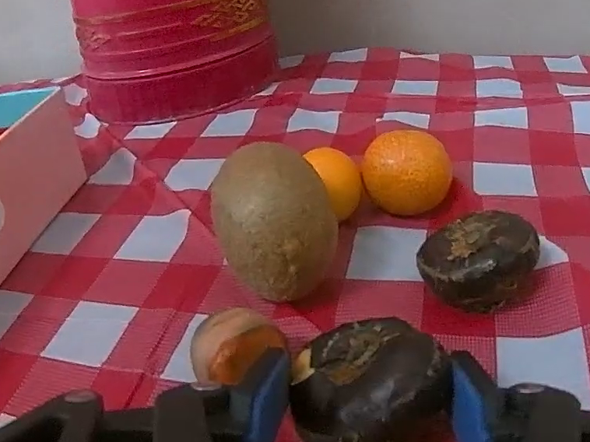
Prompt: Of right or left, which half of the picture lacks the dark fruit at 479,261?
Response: left

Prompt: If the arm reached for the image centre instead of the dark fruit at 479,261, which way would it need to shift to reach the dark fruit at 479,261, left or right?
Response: right

